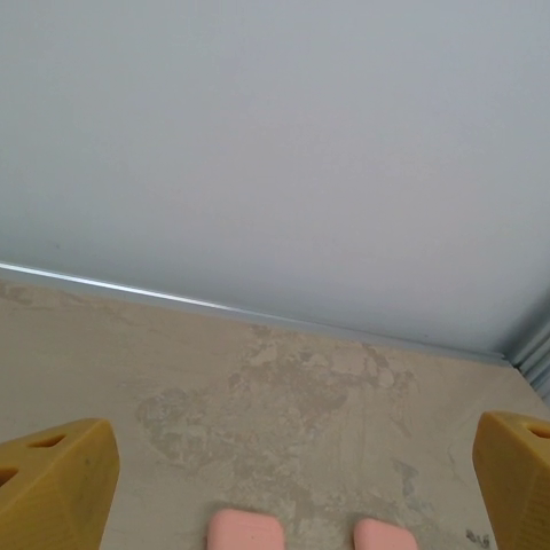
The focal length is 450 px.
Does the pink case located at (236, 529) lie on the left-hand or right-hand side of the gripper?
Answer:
Left.
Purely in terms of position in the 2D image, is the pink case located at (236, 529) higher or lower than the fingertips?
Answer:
Lower.
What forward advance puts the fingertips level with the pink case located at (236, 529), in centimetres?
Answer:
14.5 centimetres.
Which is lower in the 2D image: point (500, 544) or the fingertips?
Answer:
Point (500, 544).
